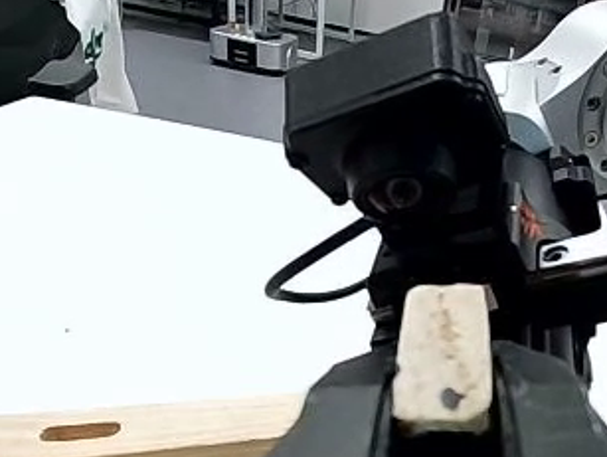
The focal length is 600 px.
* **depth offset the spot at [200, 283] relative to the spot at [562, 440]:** 40.4 centimetres
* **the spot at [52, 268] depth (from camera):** 47.1 centimetres
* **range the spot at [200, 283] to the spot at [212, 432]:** 17.7 centimetres
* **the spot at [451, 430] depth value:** 6.8 centimetres
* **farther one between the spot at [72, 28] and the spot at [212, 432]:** the spot at [72, 28]
